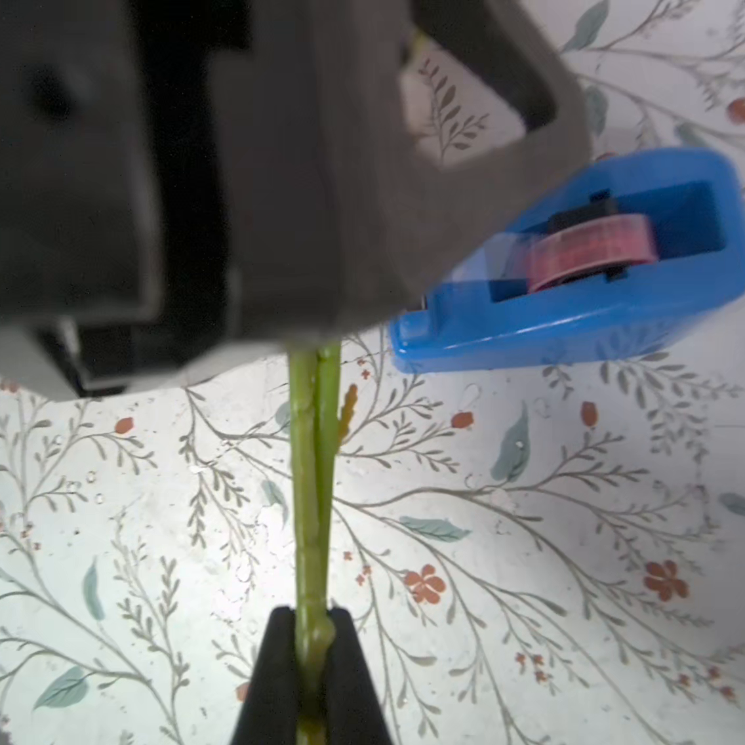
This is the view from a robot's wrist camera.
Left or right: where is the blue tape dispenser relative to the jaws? Looks like right.
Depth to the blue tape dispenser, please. Roughly 13.9 cm.
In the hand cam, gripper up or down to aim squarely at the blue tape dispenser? Shift up, then it points at the blue tape dispenser.
